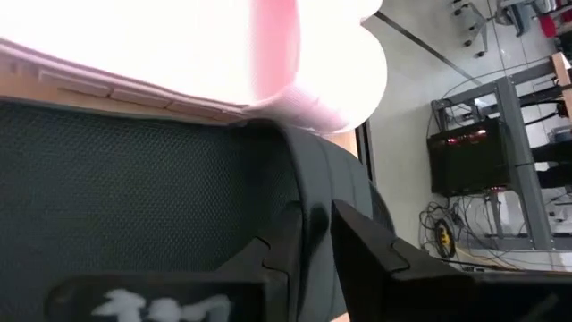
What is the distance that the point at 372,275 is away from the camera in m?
0.066

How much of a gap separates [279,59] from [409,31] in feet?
9.011

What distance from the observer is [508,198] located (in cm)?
207.7

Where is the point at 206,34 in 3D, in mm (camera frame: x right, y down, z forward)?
(-38, -60, 136)

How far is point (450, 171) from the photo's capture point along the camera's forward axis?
2.042m

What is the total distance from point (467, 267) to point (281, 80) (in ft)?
8.190

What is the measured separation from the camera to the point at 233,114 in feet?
0.444

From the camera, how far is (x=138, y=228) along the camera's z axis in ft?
0.326

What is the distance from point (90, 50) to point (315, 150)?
92mm

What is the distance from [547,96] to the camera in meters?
2.011

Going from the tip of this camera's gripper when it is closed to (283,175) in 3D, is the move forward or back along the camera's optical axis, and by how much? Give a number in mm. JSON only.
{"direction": "forward", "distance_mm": 20}

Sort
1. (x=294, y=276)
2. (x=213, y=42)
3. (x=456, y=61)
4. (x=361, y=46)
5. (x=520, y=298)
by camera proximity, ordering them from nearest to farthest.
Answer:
(x=520, y=298)
(x=294, y=276)
(x=213, y=42)
(x=361, y=46)
(x=456, y=61)

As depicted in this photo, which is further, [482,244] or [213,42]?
[482,244]

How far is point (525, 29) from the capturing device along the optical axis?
307.6cm

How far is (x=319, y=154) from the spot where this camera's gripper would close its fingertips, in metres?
0.024

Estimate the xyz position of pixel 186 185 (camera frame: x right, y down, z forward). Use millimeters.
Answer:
(-39, 9, 112)

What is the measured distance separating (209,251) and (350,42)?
0.450 ft

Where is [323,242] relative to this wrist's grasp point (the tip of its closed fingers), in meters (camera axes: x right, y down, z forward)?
(0.003, 0.011, -0.004)

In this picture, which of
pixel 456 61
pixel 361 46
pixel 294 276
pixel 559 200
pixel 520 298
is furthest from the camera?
pixel 456 61

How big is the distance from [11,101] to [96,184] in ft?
0.113

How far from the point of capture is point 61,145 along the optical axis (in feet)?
0.300

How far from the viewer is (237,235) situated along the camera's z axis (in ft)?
0.390

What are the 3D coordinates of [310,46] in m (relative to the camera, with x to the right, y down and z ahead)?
(0.011, -0.053, 0.133)

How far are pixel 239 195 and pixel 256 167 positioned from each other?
0.014 m

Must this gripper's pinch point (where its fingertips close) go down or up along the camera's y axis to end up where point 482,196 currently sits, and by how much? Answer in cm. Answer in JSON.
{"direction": "down", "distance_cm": 23.2}

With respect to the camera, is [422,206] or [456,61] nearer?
[422,206]
